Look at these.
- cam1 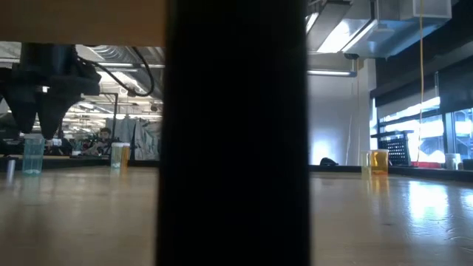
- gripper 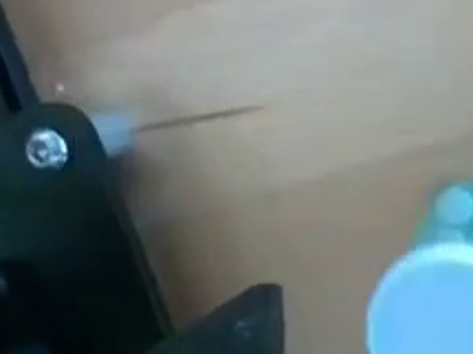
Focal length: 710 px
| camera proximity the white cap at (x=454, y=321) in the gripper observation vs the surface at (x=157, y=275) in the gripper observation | The white cap at (x=454, y=321) in the gripper observation |
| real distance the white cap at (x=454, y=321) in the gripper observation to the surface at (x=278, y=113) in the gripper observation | 8 centimeters |
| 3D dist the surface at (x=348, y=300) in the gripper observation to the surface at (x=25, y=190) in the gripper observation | 8 centimeters |
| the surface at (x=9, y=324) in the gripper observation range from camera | 17 centimeters |
